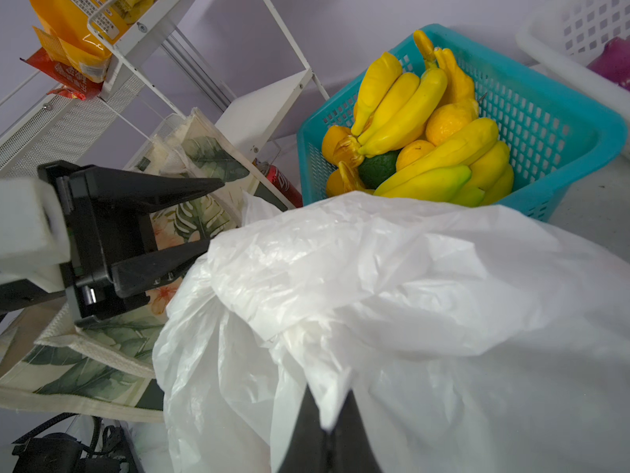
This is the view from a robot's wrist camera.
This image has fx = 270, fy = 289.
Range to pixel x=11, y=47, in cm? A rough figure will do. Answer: The camera is 53cm from pixel x=11, y=47.
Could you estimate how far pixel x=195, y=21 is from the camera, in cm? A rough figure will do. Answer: Estimated at 62cm.
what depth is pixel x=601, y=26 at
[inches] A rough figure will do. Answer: Roughly 10in.
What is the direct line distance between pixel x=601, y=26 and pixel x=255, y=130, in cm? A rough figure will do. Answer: ~43cm
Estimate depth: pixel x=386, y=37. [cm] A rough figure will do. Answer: Around 46cm.
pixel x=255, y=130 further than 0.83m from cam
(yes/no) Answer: No
